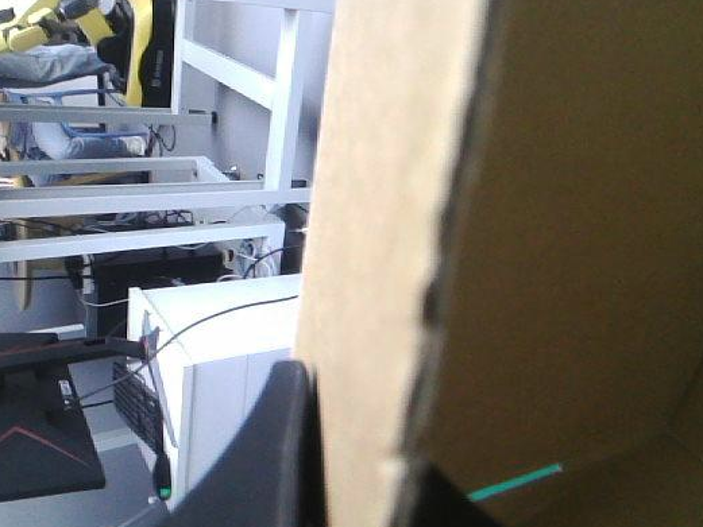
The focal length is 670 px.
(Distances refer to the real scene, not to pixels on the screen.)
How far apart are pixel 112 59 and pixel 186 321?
2000mm

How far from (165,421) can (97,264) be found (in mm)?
693

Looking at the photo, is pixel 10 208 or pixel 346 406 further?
pixel 10 208

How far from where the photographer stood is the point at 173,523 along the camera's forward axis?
0.07 meters

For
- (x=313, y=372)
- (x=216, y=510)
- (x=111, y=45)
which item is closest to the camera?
(x=216, y=510)

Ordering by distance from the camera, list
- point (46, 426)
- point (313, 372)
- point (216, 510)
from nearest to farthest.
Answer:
1. point (216, 510)
2. point (313, 372)
3. point (46, 426)

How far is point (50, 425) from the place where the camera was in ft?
4.63

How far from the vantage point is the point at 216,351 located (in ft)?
5.00

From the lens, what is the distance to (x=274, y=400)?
0.10 metres

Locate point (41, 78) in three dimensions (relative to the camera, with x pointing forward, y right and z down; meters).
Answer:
(3.066, -1.466, -0.875)

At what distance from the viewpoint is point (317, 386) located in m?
0.11

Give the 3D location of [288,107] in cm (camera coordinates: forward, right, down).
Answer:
(191.9, -18.5, -45.8)

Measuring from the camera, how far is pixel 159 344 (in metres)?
1.63

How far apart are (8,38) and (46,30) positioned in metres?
0.17

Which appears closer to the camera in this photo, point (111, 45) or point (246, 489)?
point (246, 489)

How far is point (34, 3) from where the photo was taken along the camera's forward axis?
2.94 metres

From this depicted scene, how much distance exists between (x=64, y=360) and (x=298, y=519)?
1.69 meters

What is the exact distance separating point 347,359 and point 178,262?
2.21 meters

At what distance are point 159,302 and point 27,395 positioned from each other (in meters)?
0.38

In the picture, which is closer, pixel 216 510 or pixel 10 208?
pixel 216 510

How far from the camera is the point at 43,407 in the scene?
1.46 metres

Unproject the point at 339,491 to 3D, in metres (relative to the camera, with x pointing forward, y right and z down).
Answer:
(0.087, -0.002, 0.029)

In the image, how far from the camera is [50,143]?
3043 mm
